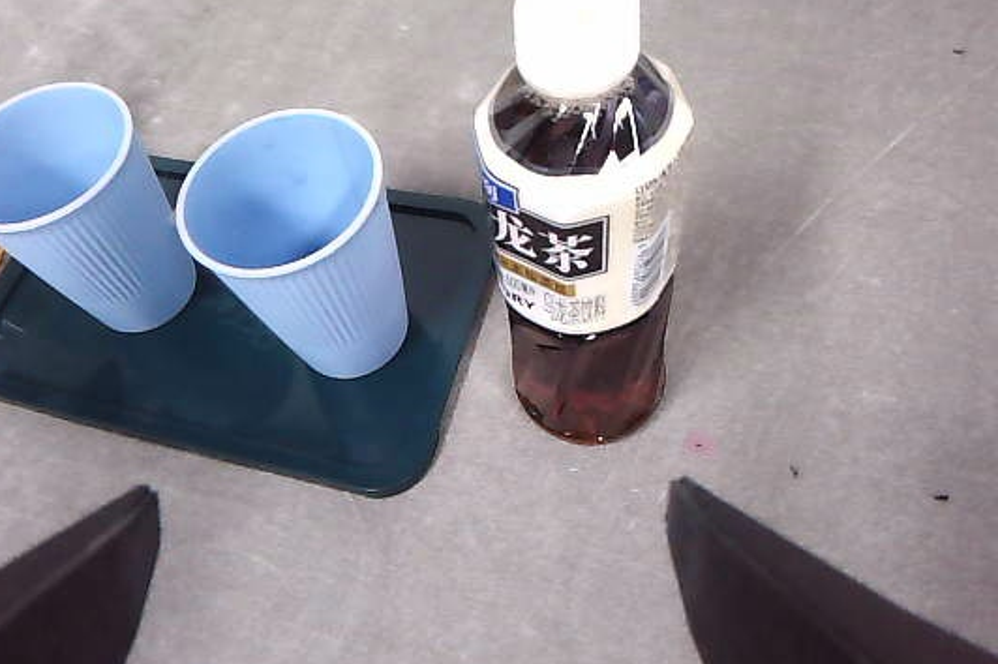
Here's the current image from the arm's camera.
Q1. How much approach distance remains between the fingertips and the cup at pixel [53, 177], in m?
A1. The cup at pixel [53, 177] is 0.301 m ahead.

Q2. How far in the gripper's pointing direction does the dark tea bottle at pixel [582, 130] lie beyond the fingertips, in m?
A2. I'd say 0.118 m.

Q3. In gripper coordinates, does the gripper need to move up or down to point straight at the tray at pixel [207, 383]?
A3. In gripper coordinates, pointing straight at the tray at pixel [207, 383] requires the gripper to move down.

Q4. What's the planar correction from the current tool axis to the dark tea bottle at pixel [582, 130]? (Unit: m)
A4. Aligning the claw with the dark tea bottle at pixel [582, 130] in the gripper's frame takes 0.044 m right and 0.035 m up.

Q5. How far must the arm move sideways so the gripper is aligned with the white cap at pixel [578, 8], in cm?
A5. Around 4.0 cm right.

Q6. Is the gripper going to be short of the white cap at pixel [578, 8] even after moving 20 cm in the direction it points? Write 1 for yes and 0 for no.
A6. 0

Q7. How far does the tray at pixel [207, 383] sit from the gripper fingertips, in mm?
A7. Roughly 308 mm.

